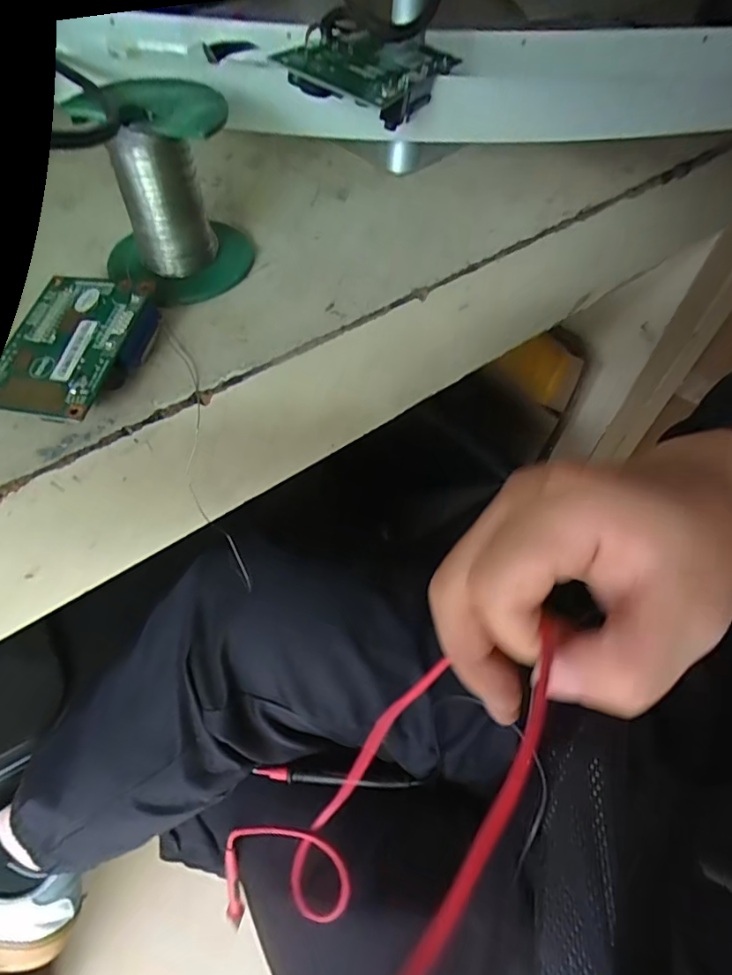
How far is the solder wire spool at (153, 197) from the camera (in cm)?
23.7
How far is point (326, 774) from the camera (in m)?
0.373
